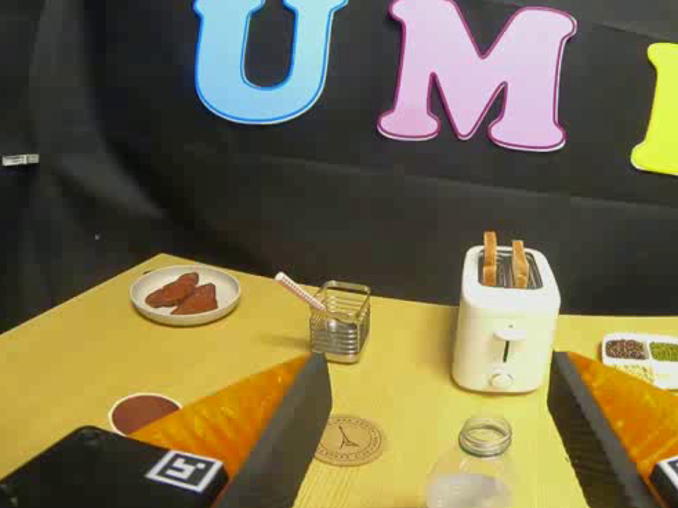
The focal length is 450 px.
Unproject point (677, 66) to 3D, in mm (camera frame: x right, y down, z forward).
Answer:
(636, -399, 614)

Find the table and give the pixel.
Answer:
(10, 385)

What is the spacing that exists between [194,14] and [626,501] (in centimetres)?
99.9

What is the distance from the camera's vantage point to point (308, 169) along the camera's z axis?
83.5 centimetres

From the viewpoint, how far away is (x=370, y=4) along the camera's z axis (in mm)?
701

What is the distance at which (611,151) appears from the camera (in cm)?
70.6

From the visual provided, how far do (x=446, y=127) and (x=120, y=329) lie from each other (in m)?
0.690

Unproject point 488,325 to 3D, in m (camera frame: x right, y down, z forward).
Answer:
(0.170, 0.100, 0.508)

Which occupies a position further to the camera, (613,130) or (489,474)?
(613,130)

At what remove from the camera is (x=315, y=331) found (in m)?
0.632

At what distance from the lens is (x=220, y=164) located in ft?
2.867

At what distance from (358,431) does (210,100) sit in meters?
0.712

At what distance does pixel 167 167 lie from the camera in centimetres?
90.9

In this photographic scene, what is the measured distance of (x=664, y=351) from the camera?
0.563 metres

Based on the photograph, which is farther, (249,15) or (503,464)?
(249,15)

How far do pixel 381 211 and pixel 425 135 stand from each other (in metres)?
0.181

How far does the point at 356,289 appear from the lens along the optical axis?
69.4 cm

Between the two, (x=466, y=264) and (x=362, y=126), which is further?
(x=362, y=126)
